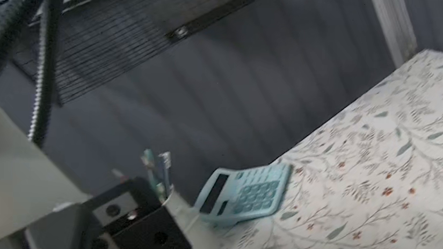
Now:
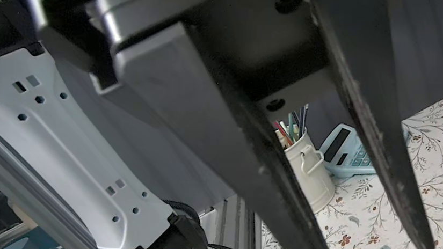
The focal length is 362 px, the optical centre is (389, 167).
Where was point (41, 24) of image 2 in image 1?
moved
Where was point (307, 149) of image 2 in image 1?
[179, 209]
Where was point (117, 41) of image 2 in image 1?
moved
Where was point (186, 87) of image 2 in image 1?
moved
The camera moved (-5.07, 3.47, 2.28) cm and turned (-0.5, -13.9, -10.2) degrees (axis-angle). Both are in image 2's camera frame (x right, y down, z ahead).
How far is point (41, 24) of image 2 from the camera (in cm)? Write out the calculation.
Same point in image 1: it moved, so can't triangulate
Depth ≈ 8.9 cm
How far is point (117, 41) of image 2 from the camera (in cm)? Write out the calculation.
Same point in image 1: it moved, so can't triangulate
Depth ≈ 8.8 cm
